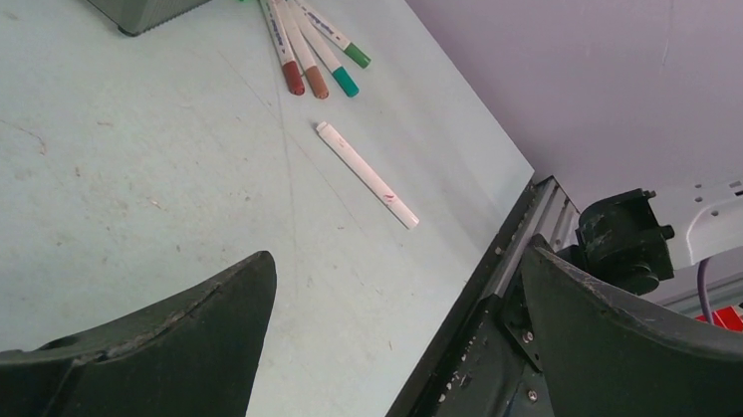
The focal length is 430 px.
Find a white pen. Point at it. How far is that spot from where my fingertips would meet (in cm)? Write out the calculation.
Where the fingertips would meet: pixel (397, 258), depth ≈ 14.9 cm
White pen: pixel (366, 174), depth ≈ 37.6 cm
Ahead = object depth − fingertip depth = 37.6 − 14.9 = 22.7 cm
Right of the fingertips ≈ -3.0 cm
Down from the fingertips ≈ -4.6 cm
Total distance = √(ahead² + right² + down²) = √(22.7² + (-3.0)² + (-4.6)²) = 23.4 cm
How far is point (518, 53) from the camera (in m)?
0.690
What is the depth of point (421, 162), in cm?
46.8
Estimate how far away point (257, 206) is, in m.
0.288
